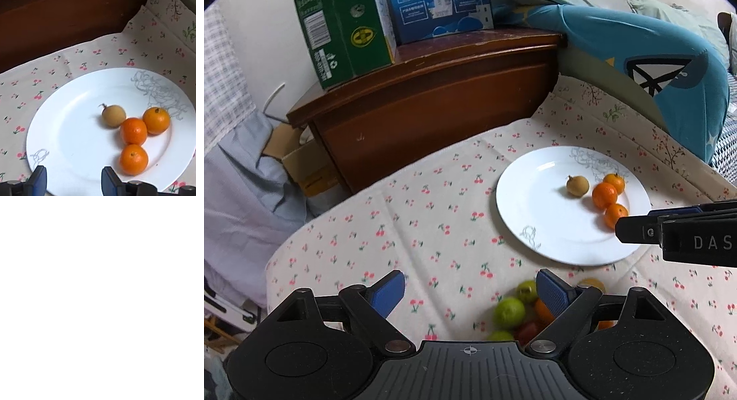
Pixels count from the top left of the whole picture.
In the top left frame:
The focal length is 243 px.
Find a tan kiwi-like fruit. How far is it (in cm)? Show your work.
Pixel: (112, 115)
Endpoints: (101, 116), (126, 116)
Span in pixels = 126 - 101 = 25 px
Physical span ≈ 2.9 cm
Distance = focal length × physical span / span in pixels = 243 × 2.9 / 25 = 28.2 cm
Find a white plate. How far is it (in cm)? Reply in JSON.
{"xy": [75, 149], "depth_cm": 28.1}
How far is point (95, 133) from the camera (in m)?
0.290
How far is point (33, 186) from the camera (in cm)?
10.6
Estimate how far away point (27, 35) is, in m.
0.435
